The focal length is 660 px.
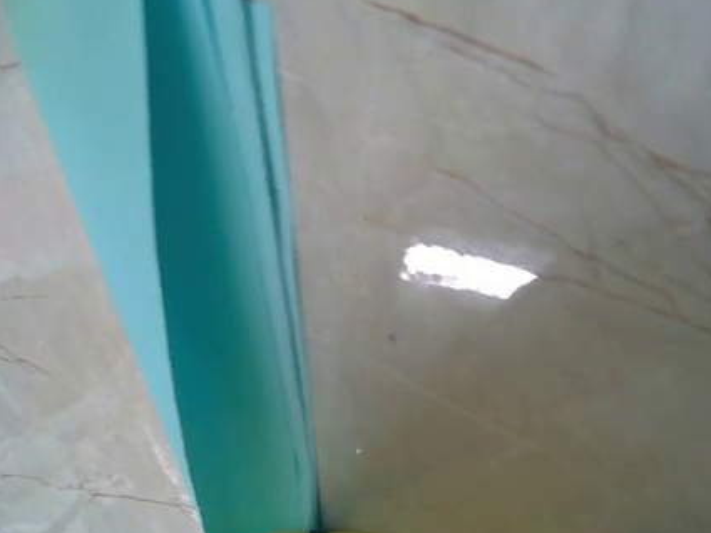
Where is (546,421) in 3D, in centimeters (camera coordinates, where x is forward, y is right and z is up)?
(6.3, 1.8, -1.5)

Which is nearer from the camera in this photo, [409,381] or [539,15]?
[539,15]

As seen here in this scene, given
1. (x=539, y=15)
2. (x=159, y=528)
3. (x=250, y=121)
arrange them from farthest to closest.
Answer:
(x=159, y=528) → (x=250, y=121) → (x=539, y=15)

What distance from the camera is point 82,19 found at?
0.083 meters

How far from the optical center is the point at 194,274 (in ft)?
0.285

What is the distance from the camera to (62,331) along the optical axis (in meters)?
0.123

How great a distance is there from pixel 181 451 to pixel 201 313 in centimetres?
3.5

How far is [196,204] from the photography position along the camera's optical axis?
0.269ft

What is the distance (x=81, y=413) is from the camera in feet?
0.433

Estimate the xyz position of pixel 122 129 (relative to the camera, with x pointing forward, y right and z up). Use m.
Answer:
(0.086, -0.031, 0.018)

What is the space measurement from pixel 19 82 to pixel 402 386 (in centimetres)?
7.7

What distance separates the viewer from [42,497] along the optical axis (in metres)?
0.169

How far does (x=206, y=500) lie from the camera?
0.102 m

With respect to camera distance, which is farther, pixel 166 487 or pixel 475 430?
pixel 166 487

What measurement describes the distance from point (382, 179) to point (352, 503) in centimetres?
4.5

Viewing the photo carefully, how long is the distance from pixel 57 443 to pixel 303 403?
93 mm

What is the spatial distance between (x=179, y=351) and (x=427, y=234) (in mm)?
47

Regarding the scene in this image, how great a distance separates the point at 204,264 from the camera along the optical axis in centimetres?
8.5

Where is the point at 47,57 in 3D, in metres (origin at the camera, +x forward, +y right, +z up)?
(0.092, -0.044, 0.030)

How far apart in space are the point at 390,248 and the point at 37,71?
0.208ft

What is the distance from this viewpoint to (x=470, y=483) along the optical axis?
71 mm

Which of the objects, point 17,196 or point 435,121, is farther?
point 17,196

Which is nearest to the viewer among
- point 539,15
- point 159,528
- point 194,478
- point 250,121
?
point 539,15
